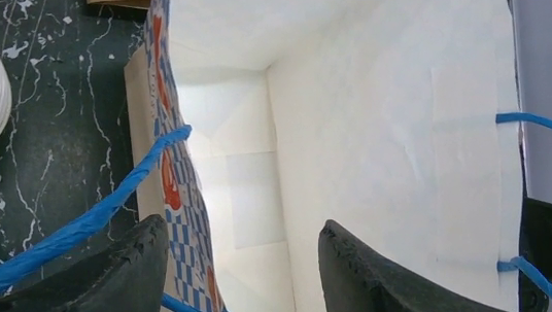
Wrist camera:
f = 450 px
Give the depth of pixel [302, 235] relative to the camera. Report lengths in centimeters. Round it. Digits only. 44
In three-dimensional space, how far apart are pixel [202, 45] and pixel [302, 235], in centimeters? Round it. Digits only. 20
I want to know how far pixel [87, 34] is from the camera. Report lengths in centimeters. Round it. Digits only. 40
What's the z-distance of pixel [33, 122] from the camera, in centimeters? Round it. Digits only. 37
Could you tell me how far apart pixel [87, 34] and pixel [489, 105] really are, in centimeters? Round it. Digits only. 34
Which is the closer of the two, pixel [476, 0] or pixel [202, 45]? pixel [476, 0]
Tell me which of pixel [411, 202] and pixel [489, 105] sits nearer to the lens. pixel [489, 105]
